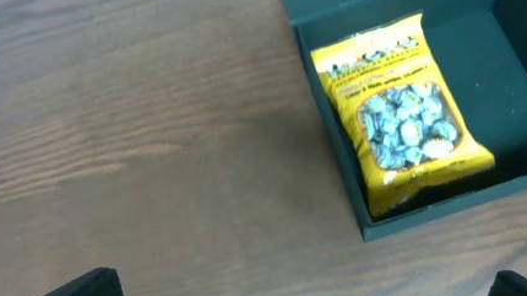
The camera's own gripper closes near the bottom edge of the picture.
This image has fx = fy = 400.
**Question:** I need the distance from the fingertips to the yellow packet at 418,150. Round it. Write numbers in words.
**Answer:** ten inches

